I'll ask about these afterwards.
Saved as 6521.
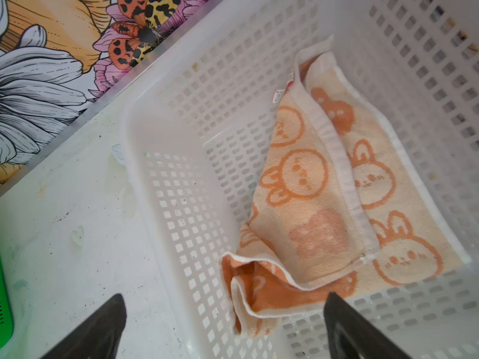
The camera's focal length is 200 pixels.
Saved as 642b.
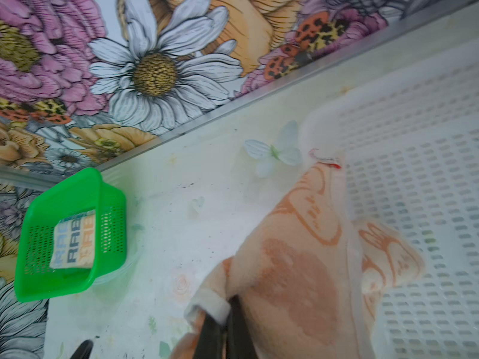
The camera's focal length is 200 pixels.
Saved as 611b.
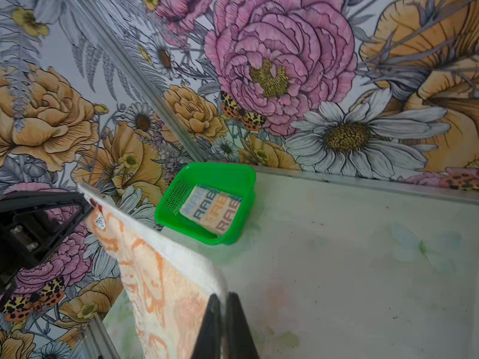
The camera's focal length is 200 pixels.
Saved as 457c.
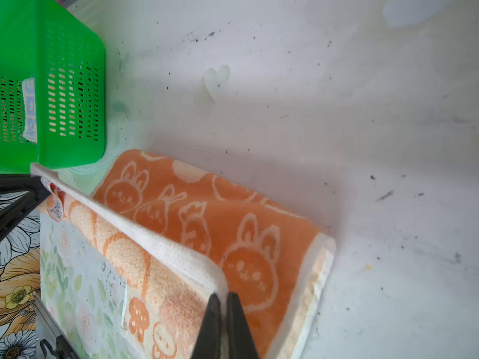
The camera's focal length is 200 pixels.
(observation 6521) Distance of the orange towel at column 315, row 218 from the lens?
Around 20.1 cm

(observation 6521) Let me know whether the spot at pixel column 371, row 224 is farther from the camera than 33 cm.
No

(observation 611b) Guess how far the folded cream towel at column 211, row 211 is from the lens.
Around 69.1 cm

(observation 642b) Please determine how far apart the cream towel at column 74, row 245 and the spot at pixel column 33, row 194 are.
Around 32.4 cm

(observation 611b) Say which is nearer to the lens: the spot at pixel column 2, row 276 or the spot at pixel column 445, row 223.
The spot at pixel column 2, row 276

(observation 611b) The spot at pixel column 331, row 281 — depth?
Around 45.6 cm

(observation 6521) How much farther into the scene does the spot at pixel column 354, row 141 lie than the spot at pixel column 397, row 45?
Around 3.8 cm

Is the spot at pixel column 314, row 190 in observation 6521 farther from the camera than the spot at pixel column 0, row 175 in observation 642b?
No

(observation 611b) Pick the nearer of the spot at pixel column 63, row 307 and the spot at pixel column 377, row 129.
The spot at pixel column 377, row 129

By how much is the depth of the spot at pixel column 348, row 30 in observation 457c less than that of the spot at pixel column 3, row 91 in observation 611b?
32.2 cm

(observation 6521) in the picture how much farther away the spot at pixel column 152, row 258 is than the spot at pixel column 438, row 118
Around 11.3 cm

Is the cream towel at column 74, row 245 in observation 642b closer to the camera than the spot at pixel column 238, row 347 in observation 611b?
No

